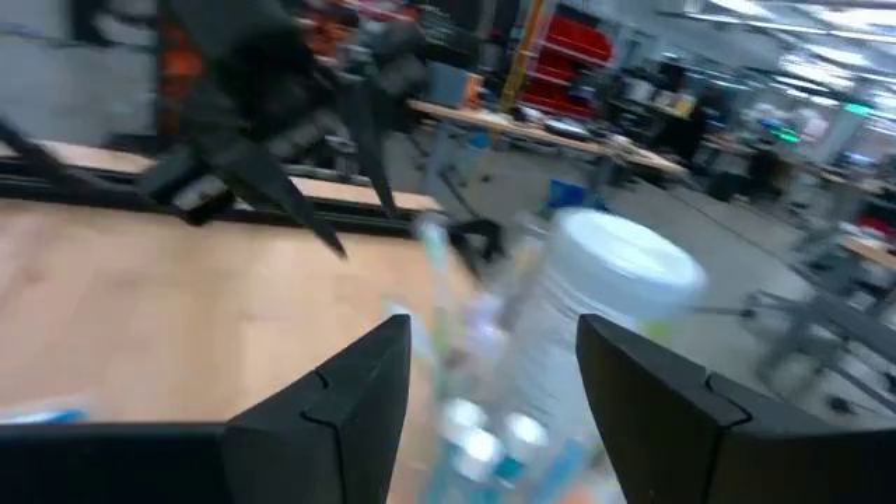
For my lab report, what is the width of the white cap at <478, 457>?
0.025 m
